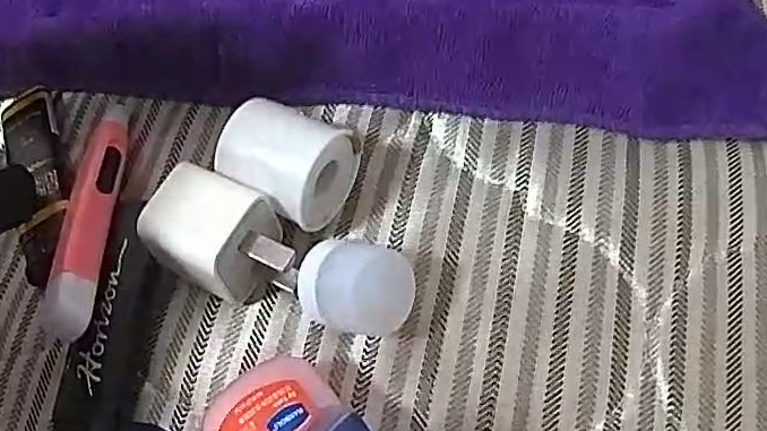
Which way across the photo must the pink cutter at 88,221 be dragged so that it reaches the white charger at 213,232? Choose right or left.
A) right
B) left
A)
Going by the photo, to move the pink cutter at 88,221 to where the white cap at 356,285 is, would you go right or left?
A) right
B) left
A)
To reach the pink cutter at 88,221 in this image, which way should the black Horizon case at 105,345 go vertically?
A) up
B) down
A)
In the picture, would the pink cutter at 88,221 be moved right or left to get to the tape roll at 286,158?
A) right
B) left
A)
